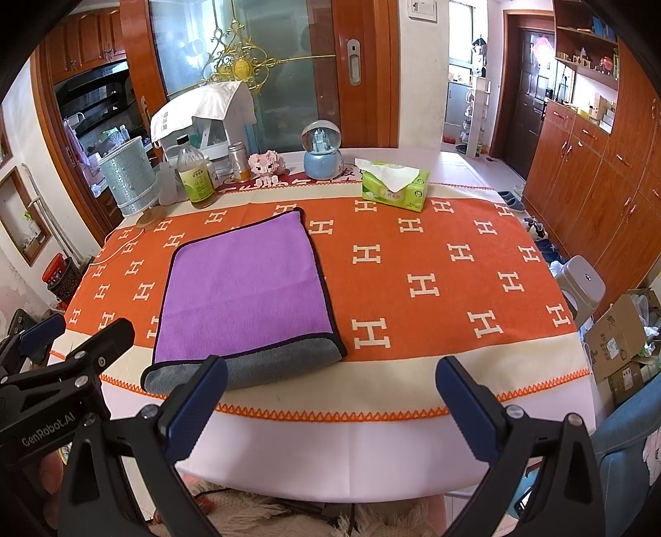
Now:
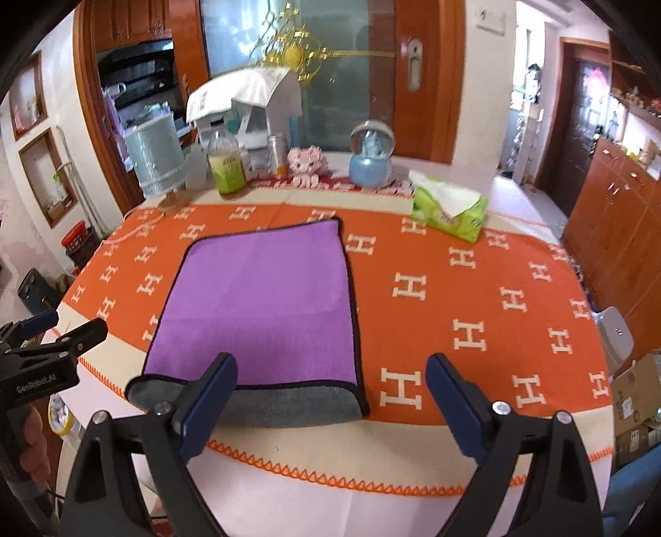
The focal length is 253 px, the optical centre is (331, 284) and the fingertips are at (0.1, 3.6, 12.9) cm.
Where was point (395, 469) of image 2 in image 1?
[379, 399]
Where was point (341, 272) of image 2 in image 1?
[307, 250]
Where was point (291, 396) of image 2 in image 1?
[282, 351]
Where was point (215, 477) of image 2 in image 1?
[230, 436]
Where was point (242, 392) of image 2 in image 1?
[242, 357]
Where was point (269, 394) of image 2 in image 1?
[265, 353]
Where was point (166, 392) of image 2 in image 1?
[178, 373]
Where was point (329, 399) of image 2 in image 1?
[313, 347]
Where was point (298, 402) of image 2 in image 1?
[289, 354]
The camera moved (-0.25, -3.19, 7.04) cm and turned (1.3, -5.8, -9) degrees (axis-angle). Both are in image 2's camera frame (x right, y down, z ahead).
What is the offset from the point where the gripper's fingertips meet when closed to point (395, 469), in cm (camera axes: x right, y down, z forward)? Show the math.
In image 1: (379, 399)
Lens distortion: too large to triangulate
Depth ≈ 19.6 cm
Right of the camera ≈ 6.4 cm
Down from the camera ≈ 18.4 cm
Offset = (right, down, depth) - fingertips = (6.4, 18.4, 19.6) - (0.1, 3.6, 12.9) = (6.3, 14.8, 6.7) cm
Would the fingertips close on that exact spot? no
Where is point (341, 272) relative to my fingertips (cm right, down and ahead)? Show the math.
In image 1: (307, 250)
Lens distortion: small
Without the rotation = (307, 250) rotated by (-1.3, 5.8, 9) degrees = (338, 255)
Shift in y = 255 - 272 = -17 px
Pixels from centre = 255 - 284 = -29 px
Depth = (focal length · move down - pixels from centre · move ahead) / shift = (253 · (-3.19) - (-29) · 7.04) / (-17) = (-807.07 - (-204.16)) / (-17) = -602.91 / (-17) = 35.5 cm
Right of the camera = (x - centre x) · depth / focal length = (341 - 331) · 35.5 / 253 = 1.4 cm
Down from the camera = (y - centre y) · depth / focal length = (272 - 284) · 35.5 / 253 = -1.7 cm
Offset = (right, down, depth) - fingertips = (1.4, -1.7, 35.5) - (0.1, 3.6, 12.9) = (1.3, -5.3, 22.6) cm
Would the fingertips close on that exact spot? no
